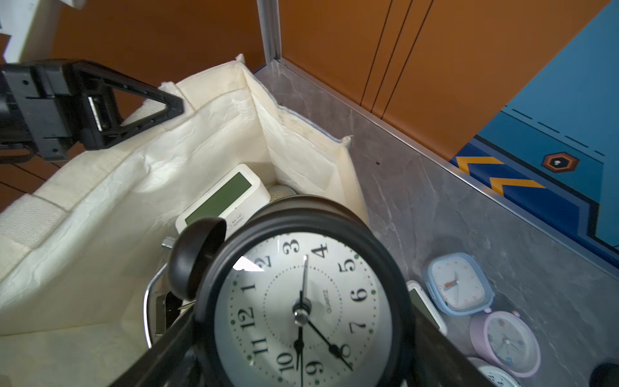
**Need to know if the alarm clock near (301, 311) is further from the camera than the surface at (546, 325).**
no

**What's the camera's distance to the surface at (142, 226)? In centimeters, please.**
Its depth is about 30.9 centimeters.

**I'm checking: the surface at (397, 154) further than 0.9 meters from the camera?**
no

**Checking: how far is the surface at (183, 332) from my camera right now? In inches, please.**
The camera is 3.0 inches from the surface at (183, 332).

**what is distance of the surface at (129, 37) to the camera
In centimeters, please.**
The camera is 43.4 centimeters from the surface at (129, 37).

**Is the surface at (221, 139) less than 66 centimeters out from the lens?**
yes

